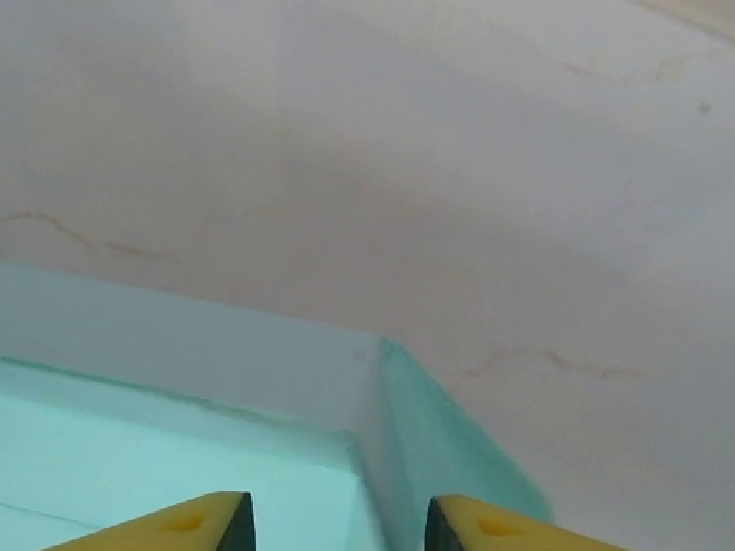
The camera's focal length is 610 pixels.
Is pixel (122, 300) or pixel (666, 354) the nearer one?
pixel (122, 300)
Is pixel (627, 525) or pixel (216, 116) the nearer one?
pixel (627, 525)
Is pixel (526, 434) or pixel (606, 225) the nearer one?
pixel (526, 434)
What distance separates pixel (570, 320) from the camera in centimeters? Number only.
28.5
Straight-line distance, pixel (122, 300) to pixel (627, 525) in centimeters? Number only.
22.7
